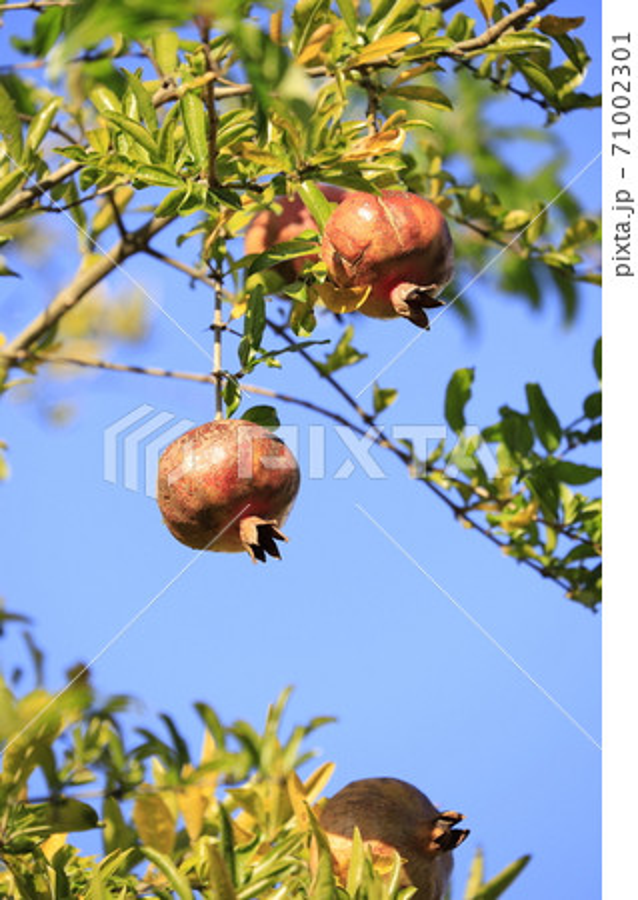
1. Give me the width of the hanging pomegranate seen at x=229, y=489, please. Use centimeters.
8.0 centimetres
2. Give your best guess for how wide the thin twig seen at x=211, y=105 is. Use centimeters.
0.5 centimetres
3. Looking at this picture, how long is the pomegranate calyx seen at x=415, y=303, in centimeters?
3.4 centimetres
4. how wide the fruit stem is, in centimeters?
0.5 centimetres
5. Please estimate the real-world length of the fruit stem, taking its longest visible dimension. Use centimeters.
8.9 centimetres
